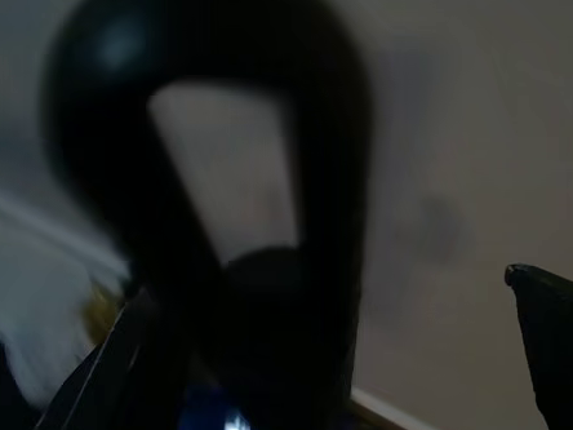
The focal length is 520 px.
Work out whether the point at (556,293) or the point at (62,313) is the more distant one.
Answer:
the point at (62,313)
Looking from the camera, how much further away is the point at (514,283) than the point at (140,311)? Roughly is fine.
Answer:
20 millimetres
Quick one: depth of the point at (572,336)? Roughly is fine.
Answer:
85 millimetres
